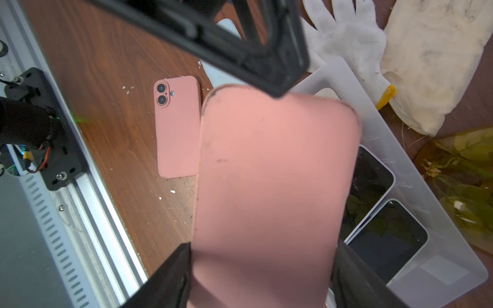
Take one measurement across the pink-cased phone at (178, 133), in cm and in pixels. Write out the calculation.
Physical size ~ 15.5 cm
Edges: (175, 78), (182, 176)
Size in pixels = sqrt((182 - 175)**2 + (176 - 78)**2) = 98 px
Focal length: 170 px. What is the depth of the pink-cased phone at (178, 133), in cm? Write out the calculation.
Distance from the camera = focal length * physical size / size in pixels = 170 * 15.5 / 98 = 26.9 cm
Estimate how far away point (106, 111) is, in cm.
29.8
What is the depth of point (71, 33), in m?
0.315
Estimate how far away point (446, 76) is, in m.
0.255
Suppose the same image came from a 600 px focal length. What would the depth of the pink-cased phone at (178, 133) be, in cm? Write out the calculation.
Distance from the camera = focal length * physical size / size in pixels = 600 * 15.5 / 98 = 94.9 cm
